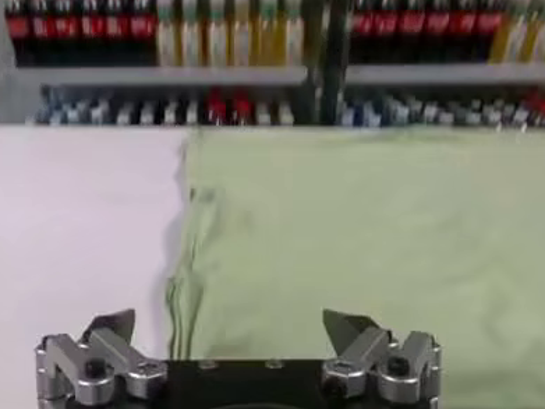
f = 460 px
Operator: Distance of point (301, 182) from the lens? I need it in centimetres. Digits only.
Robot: 54.3
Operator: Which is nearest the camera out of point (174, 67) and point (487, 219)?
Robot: point (487, 219)
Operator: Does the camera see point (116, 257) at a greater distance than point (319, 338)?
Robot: yes
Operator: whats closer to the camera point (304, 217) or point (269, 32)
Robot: point (304, 217)
